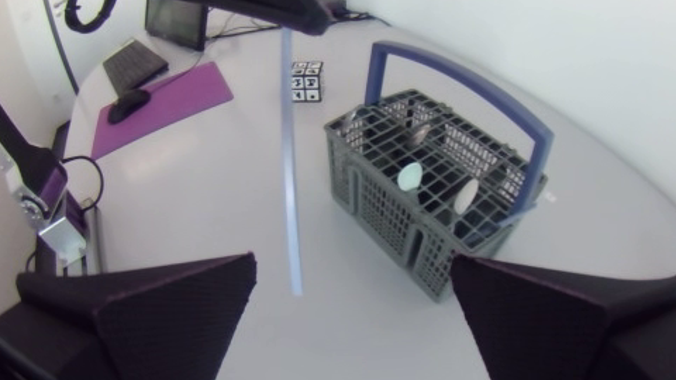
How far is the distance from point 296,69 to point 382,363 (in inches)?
20.33

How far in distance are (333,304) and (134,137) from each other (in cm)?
52.9

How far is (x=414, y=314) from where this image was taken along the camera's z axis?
1.068 ft

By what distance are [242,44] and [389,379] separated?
0.910 m

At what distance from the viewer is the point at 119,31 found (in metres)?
1.816

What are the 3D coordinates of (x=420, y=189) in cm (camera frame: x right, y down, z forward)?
(7.6, 0.0, 29.0)

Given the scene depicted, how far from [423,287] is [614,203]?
396 mm

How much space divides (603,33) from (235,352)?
0.799 m

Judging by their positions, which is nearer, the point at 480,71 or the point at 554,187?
the point at 554,187

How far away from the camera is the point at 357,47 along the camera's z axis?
2.601 ft

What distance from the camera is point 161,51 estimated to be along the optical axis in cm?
89.4

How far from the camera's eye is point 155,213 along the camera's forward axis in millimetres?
433

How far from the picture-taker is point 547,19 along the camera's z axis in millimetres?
505

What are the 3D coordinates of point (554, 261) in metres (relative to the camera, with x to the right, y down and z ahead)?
(0.286, 0.098, 0.350)

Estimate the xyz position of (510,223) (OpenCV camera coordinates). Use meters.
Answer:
(0.154, 0.031, 0.257)

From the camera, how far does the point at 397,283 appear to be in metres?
0.352

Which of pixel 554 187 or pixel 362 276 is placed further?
pixel 554 187

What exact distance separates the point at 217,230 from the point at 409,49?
0.325 m

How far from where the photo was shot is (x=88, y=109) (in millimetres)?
684

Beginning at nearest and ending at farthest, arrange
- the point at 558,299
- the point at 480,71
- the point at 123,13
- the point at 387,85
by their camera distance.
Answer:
1. the point at 558,299
2. the point at 387,85
3. the point at 480,71
4. the point at 123,13

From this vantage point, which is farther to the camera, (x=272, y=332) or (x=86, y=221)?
(x=86, y=221)

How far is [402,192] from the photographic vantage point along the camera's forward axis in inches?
11.25

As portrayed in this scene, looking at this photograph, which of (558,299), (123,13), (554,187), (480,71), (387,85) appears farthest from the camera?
(123,13)
